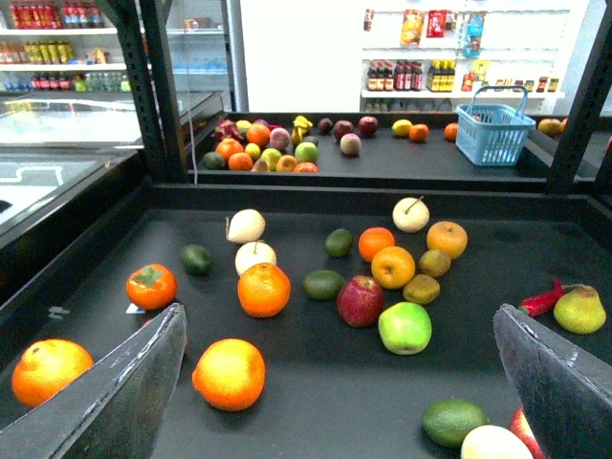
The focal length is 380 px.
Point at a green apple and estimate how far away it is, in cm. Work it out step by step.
Location: (404, 324)
Edge pixels: (398, 302), (411, 354)
Span in the image = √((411 - 398)² + (354 - 302)²) = 54 px
True span ≈ 8.3 cm
Distance from the camera = focal length × true span / span in the image = 380 × 8.3 / 54 = 58.4 cm
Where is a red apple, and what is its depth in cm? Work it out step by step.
Location: (360, 300)
Edge pixels: (360, 275), (360, 326)
Span in the image = 326 - 275 = 51 px
True span ≈ 8.8 cm
Distance from the camera = focal length × true span / span in the image = 380 × 8.8 / 51 = 65.6 cm
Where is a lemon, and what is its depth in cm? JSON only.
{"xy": [403, 126], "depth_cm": 176.8}
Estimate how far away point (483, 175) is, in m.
1.358
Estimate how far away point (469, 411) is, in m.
0.483
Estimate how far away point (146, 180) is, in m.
1.059
